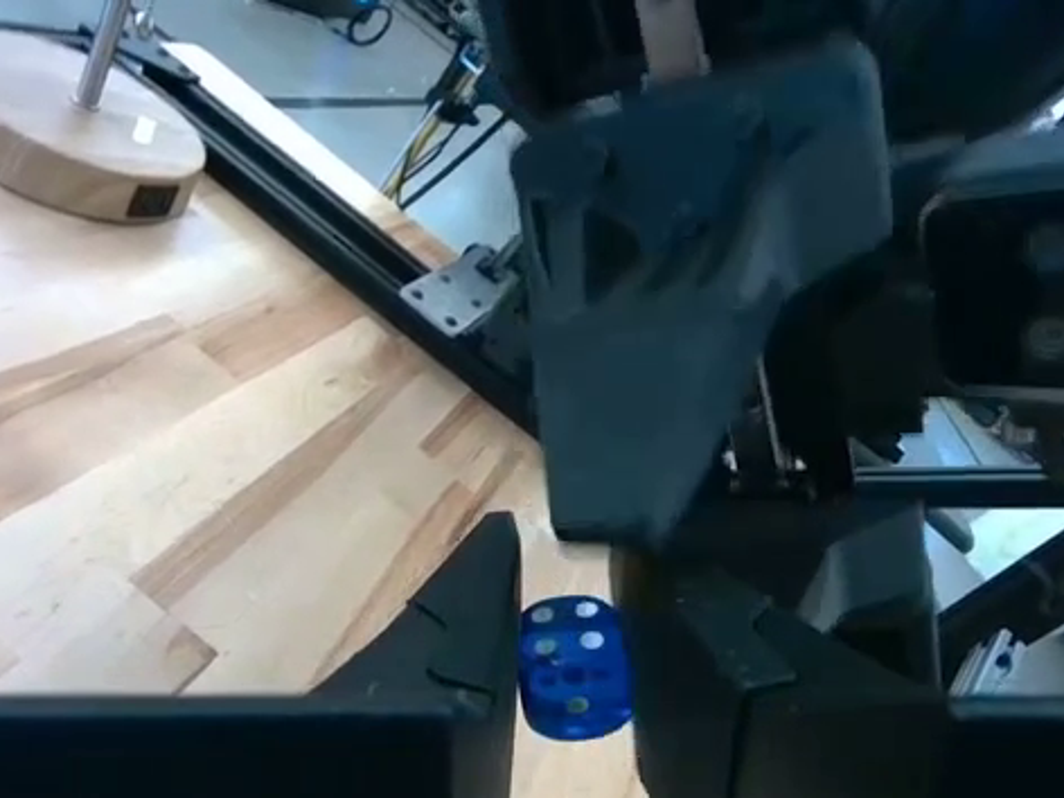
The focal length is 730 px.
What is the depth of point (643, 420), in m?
0.083
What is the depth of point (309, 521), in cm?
33.6
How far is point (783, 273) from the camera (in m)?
0.103
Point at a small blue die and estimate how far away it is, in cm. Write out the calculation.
Position in the image: (569, 672)
Opposite edges: (569, 595), (578, 739)
Span in pixels = √((578 − 569)² + (739 − 595)²) = 144 px
Physical span ≈ 1.8 cm
Distance from the camera = focal length × physical span ÷ span in pixels = 730 × 1.8 ÷ 144 = 9.1 cm
